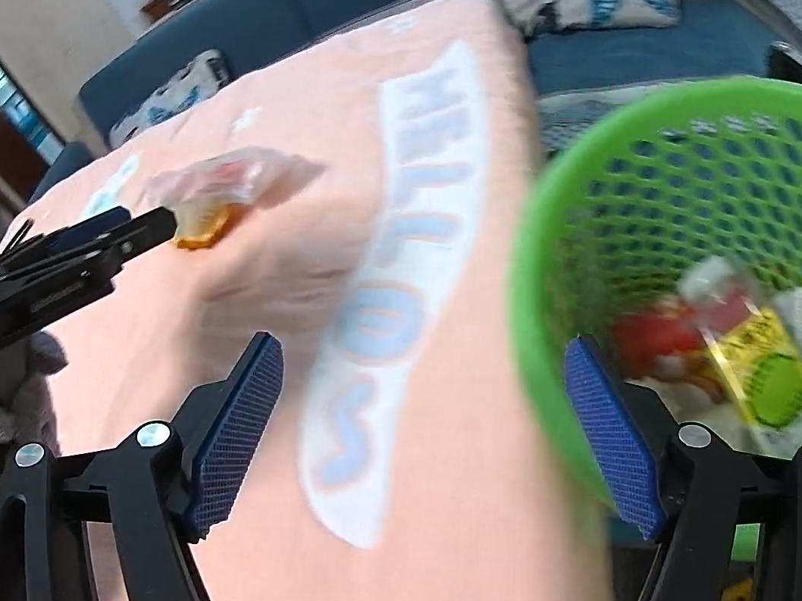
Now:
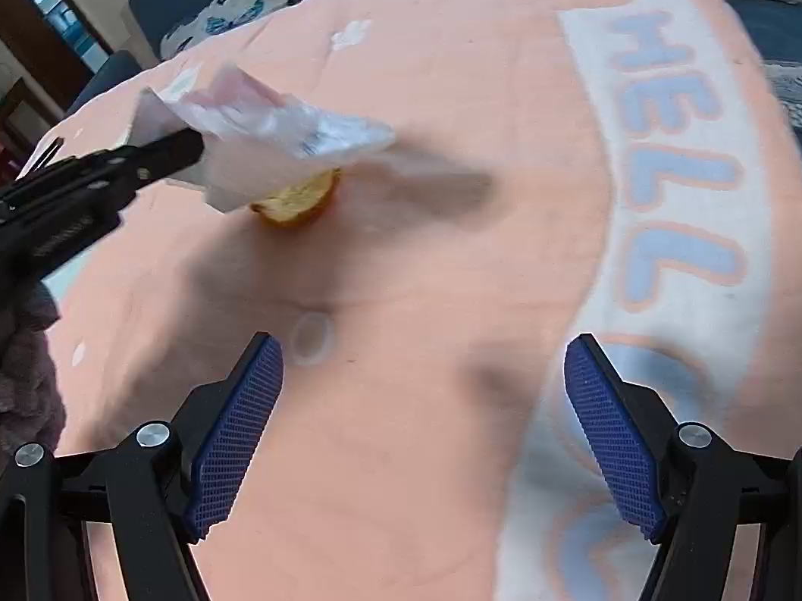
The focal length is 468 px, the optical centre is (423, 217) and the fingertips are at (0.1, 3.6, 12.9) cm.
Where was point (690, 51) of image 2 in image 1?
[461, 95]
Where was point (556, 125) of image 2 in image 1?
[357, 164]
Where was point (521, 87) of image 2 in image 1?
[342, 143]
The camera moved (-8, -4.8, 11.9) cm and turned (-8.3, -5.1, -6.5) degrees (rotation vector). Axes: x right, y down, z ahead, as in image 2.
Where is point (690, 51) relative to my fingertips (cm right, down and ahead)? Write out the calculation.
Same point in image 1: (461, 95)
Lens distortion: too large to triangulate
Estimated depth ≈ 22.7 cm
Right of the camera ≈ 15.5 cm
Down from the camera ≈ -9.7 cm
Offset = (right, down, depth) - fingertips = (15.5, -9.7, 22.7) - (0.1, 3.6, 12.9) = (15.4, -13.3, 9.8) cm
Between the fingers? no
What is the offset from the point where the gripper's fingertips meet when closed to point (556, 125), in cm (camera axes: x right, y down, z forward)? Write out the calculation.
Same point in image 1: (357, 164)
Lens distortion: small
Without the rotation = (357, 164) rotated by (8.3, 5.1, 6.5) degrees = (408, 90)
Disparity in x = 408 - 556 = -148 px
Pixels from centre = 408 - 423 = -15 px
Depth = (focal length × move right - pixels from centre × move ahead) / disparity = (468 × (-8) - (-15) × 11.9) / (-148) = (-3744 - (-178.5)) / (-148) = -3565.5 / (-148) = 24.1 cm
Right of the camera ≈ 7.1 cm
Down from the camera ≈ -5.0 cm
Offset = (right, down, depth) - fingertips = (7.1, -5.0, 24.1) - (0.1, 3.6, 12.9) = (7.0, -8.6, 11.2) cm
Between the fingers? no
